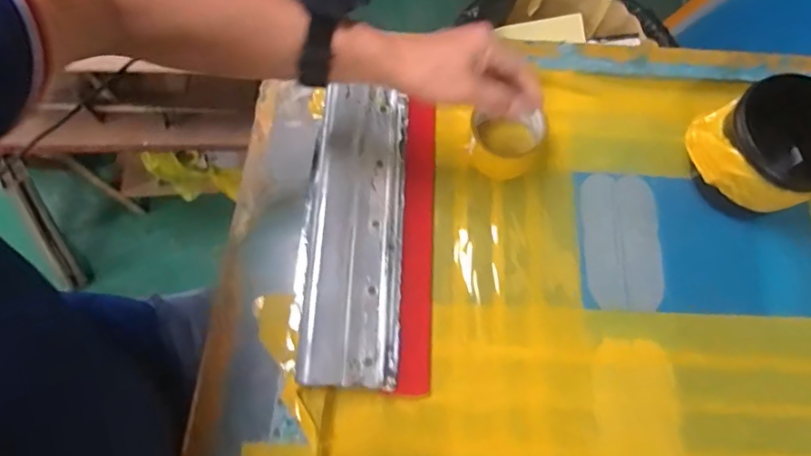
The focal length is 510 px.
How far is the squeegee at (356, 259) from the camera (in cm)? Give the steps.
Edge pixels: (376, 86), (362, 387)
Real size ≈ 31.9 cm
Apparent size = √((376 - 362)² + (387 - 86)²) = 301 px
Distance from the camera = focal length × real size / apparent size = 510 × 31.9 / 301 = 54.0 cm
